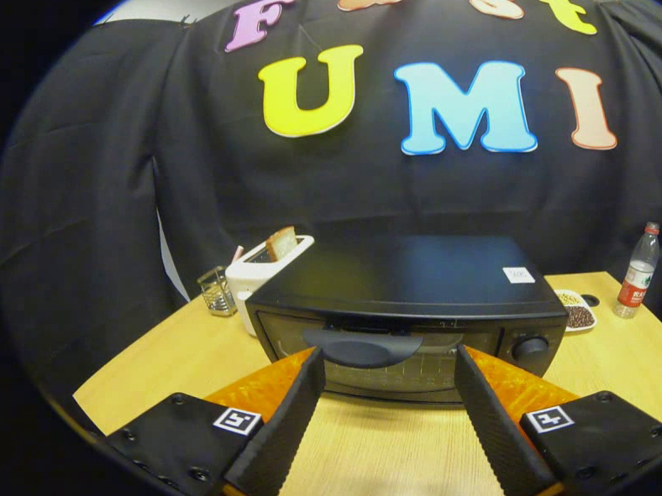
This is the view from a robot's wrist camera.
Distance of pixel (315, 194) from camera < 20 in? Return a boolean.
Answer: False
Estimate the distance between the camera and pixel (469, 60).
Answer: 19.2 in.
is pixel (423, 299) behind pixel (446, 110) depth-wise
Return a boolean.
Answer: False
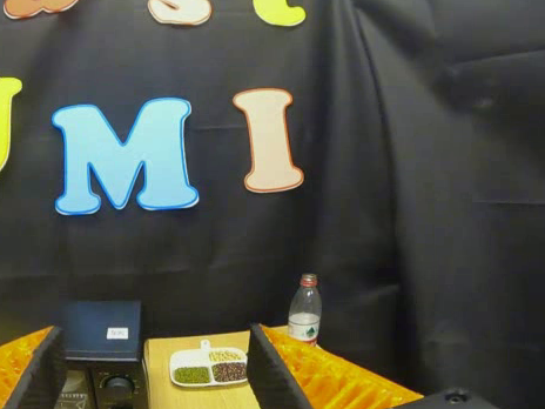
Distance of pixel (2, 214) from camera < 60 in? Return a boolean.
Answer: True
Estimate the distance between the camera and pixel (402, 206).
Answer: 40.4 in.
